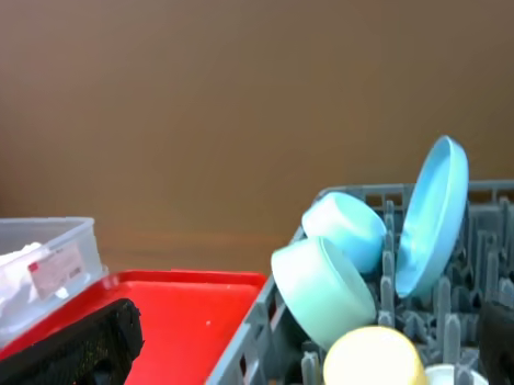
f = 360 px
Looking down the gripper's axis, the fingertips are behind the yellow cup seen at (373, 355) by 3.1 in.
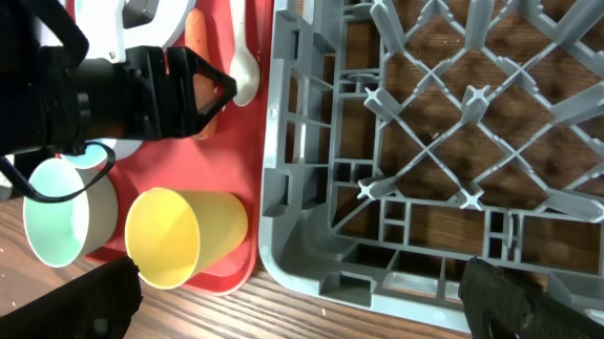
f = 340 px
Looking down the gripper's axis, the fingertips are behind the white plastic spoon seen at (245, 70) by 9.8 in.
